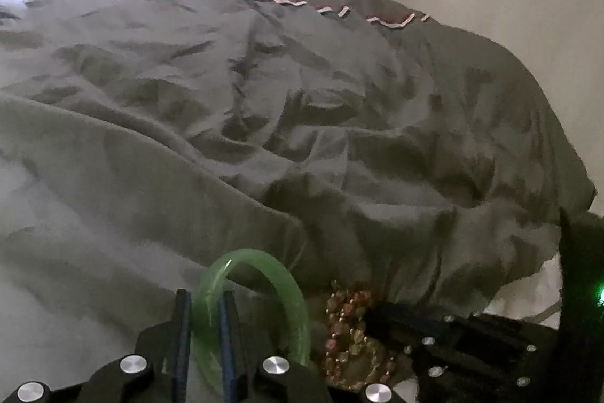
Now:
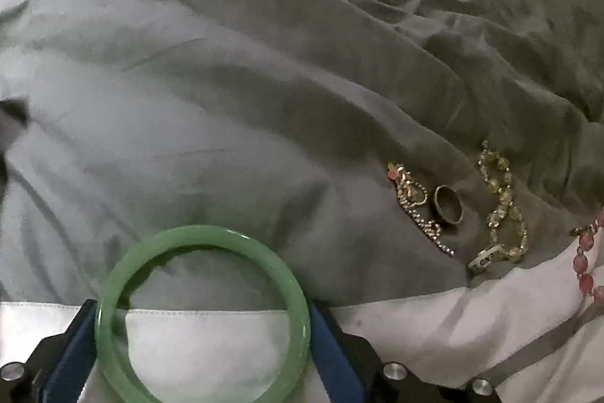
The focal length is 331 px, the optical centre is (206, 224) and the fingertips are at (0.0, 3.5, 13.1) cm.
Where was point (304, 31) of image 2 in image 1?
[135, 200]
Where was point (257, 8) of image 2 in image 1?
[93, 174]
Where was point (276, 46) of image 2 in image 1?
[106, 223]
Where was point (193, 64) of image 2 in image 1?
[27, 255]
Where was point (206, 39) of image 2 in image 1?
[37, 228]
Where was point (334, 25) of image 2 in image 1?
[166, 190]
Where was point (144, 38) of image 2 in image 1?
out of view
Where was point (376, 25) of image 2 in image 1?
[210, 184]
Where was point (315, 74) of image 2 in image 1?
[136, 257]
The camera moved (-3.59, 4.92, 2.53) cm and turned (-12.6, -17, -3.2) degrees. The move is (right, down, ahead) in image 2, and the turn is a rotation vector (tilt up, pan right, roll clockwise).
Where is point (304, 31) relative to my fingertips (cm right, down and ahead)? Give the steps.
Match in image 1: (135, 200)
Lens distortion: too large to triangulate
Depth ≈ 14.7 cm
Right of the camera ≈ 5.2 cm
Down from the camera ≈ -10.2 cm
Offset = (right, down, depth) - fingertips = (5.2, -10.2, 14.7) - (0.0, 3.5, 13.1) = (5.2, -13.7, 1.6) cm
Would closing now pinch that exact spot? no
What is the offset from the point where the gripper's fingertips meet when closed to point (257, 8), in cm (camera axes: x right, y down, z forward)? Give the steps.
Match in image 1: (93, 174)
Lens distortion: too large to triangulate
Depth ≈ 15.2 cm
Right of the camera ≈ 2.8 cm
Down from the camera ≈ -11.9 cm
Offset = (right, down, depth) - fingertips = (2.8, -11.9, 15.2) - (0.0, 3.5, 13.1) = (2.8, -15.4, 2.1) cm
Would closing now pinch that exact spot? no
